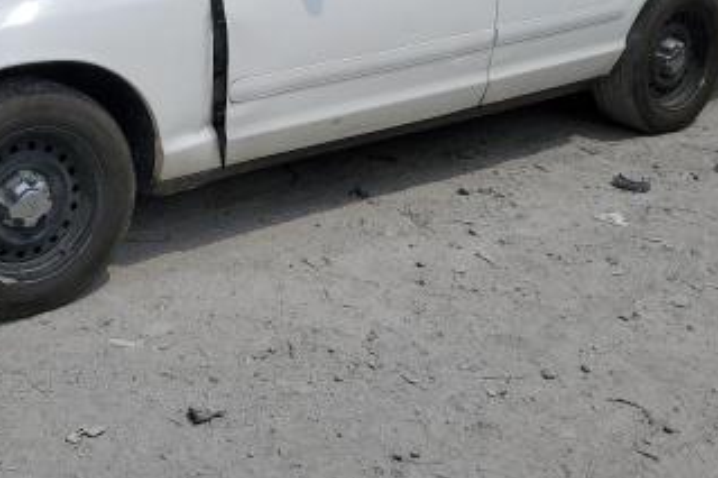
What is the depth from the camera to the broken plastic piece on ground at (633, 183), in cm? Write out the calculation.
Opposite edges: (610, 179), (651, 188)
True size parallel to the image plane ~ 17.2 cm
Size in the image = sqrt((651 - 610)**2 + (188 - 179)**2) = 42 px
Focal length ~ 1230 px
Distance = focal length * true size / size in the image = 1230 * 17.2 / 42 = 503.7 cm
